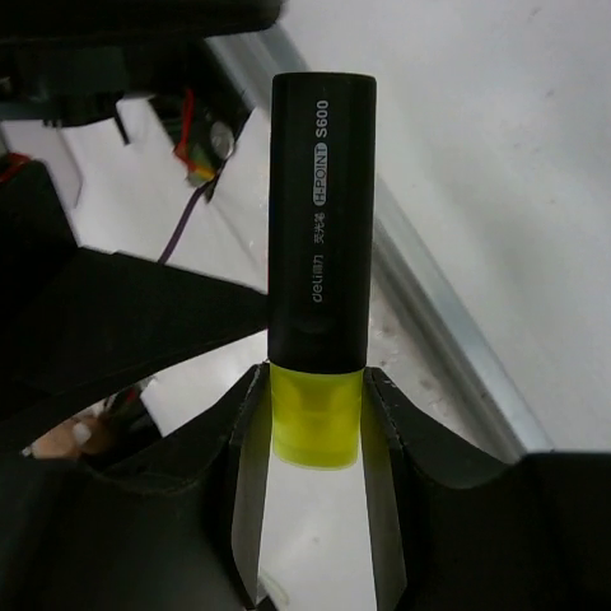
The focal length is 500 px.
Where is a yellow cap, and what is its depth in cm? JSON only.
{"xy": [316, 406], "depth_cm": 12.7}
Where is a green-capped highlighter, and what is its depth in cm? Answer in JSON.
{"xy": [322, 145], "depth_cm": 11.2}
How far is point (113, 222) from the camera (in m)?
0.673
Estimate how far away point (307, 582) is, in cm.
59.5
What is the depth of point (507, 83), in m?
0.236
